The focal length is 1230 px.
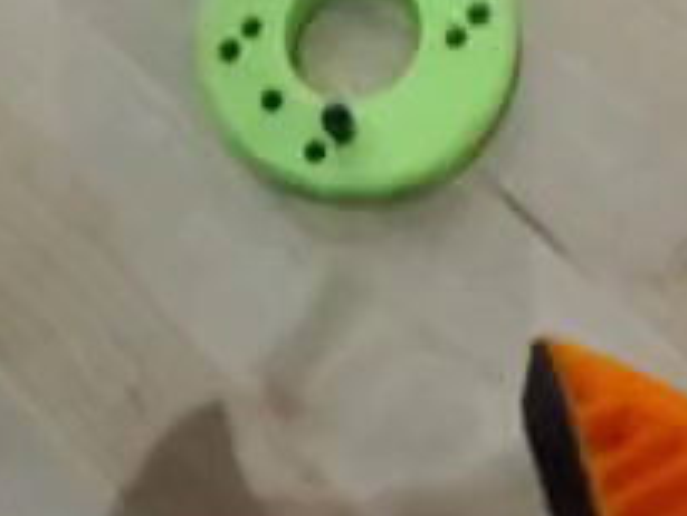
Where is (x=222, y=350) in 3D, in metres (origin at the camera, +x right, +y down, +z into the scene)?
(-0.035, 0.026, 0.349)

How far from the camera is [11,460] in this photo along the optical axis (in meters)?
0.346

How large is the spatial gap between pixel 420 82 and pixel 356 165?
2.9cm

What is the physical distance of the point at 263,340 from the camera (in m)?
0.349

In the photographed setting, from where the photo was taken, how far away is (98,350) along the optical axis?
0.351 meters

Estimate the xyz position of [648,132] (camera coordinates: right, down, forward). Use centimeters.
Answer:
(8.3, -3.4, 35.4)

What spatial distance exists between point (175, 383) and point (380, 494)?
65 millimetres

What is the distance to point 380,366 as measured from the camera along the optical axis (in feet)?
1.133

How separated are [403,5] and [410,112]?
3.6 centimetres

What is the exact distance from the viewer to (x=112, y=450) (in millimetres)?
345

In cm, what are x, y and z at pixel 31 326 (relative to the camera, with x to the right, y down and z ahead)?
(-9.2, 2.0, 35.4)

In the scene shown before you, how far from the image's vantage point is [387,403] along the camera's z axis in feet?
1.126

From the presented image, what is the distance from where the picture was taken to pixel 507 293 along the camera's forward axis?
0.347 metres

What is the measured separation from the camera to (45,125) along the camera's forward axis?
0.366 metres

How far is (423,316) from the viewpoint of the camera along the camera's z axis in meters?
0.347

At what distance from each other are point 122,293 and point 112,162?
0.131 feet

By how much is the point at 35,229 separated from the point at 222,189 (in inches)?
2.28
